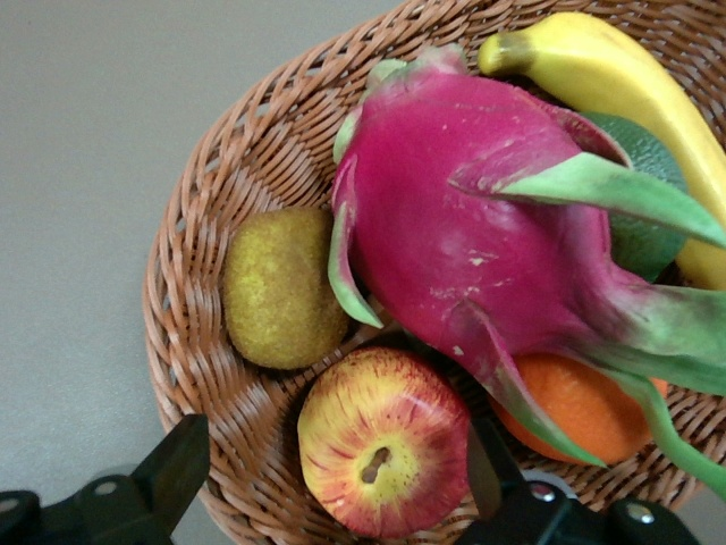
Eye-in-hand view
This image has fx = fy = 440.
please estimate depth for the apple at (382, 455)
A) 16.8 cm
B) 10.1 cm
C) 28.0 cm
A
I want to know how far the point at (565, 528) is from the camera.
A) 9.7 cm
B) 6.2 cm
A
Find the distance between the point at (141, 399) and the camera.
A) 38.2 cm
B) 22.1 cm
B
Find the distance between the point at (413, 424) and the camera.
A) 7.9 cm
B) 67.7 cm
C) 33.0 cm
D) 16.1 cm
D
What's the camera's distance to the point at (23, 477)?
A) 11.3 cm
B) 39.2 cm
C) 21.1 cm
C
